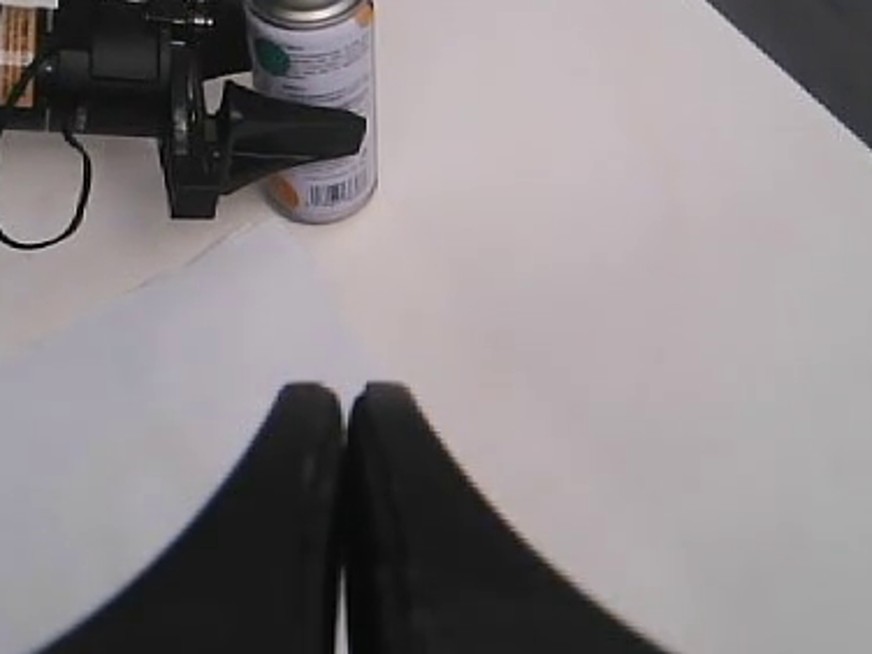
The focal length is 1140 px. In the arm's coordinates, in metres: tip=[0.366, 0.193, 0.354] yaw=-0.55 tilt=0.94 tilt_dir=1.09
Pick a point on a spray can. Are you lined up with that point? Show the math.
Spray can: at (311, 15)
Spot straight below the gripper: below the picture
Offset right in the picture ≈ -0.025 m
Offset up in the picture ≈ 0.294 m
Picture right, in the arm's axes = (cos(yaw), sin(yaw)) = (cos(-0.55), sin(-0.55)) = (0.853, -0.523)
Picture up, in the arm's axes = (-sin(yaw), cos(yaw)) = (0.523, 0.853)
Move = offset right × picture right + offset up × picture up = -0.025 × (0.853, -0.523) + 0.294 × (0.523, 0.853) = (0.132, 0.264) m
Target = tip + move = (0.366, 0.193) + (0.132, 0.264) = (0.498, 0.457) m
Length of the move = √(0.132² + 0.264²) = 0.295 m
Lined up (within 0.02 m)? 0.295 ≥ 0.02, so no
